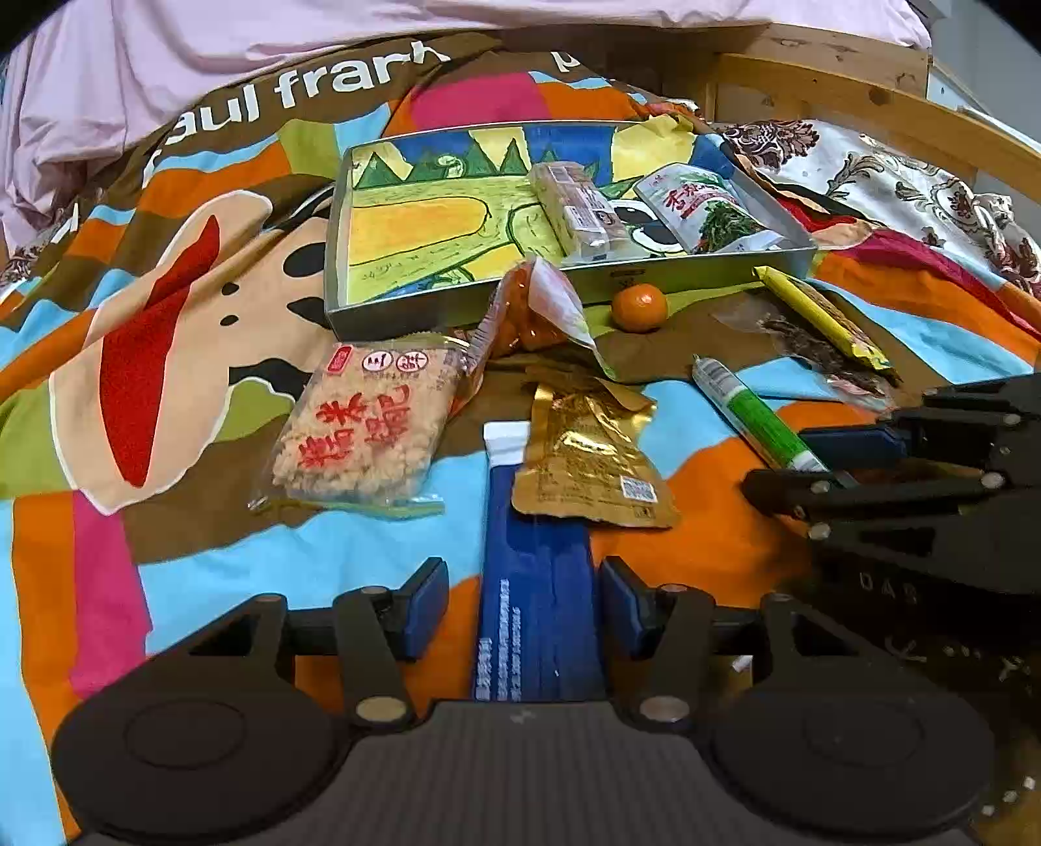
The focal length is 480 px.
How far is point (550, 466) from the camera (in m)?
0.176
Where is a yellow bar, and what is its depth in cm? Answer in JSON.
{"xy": [824, 316], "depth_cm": 21.9}
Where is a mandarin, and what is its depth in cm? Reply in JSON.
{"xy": [639, 308], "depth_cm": 25.7}
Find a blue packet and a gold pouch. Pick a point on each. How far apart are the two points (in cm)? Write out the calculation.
Blue packet: at (537, 586), depth ~ 14.3 cm
Gold pouch: at (586, 456), depth ~ 18.2 cm
Difference in the image plane ~ 4.4 cm
Depth difference = 18.2 - 14.3 = 3.9 cm
Distance = sqrt(difference in the image plane**2 + depth difference**2) = sqrt(4.4**2 + 3.9**2) = 5.9 cm
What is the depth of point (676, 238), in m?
0.328
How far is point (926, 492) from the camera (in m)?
0.102
